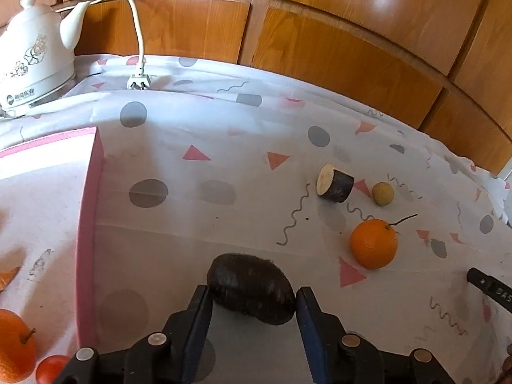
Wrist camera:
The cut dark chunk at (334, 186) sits 20.6 cm from the camera.
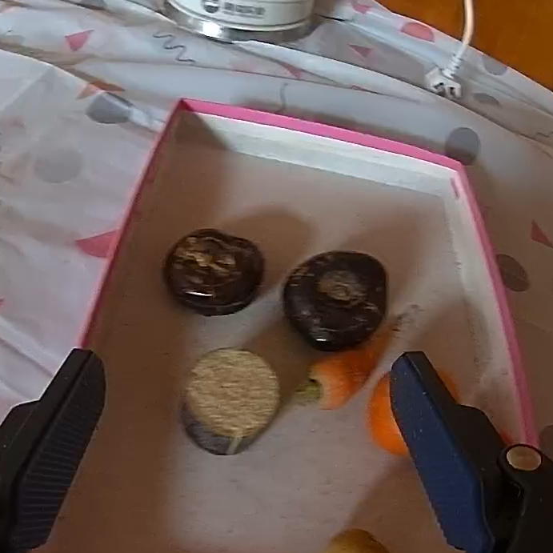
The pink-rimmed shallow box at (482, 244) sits 24.8 cm from the camera.
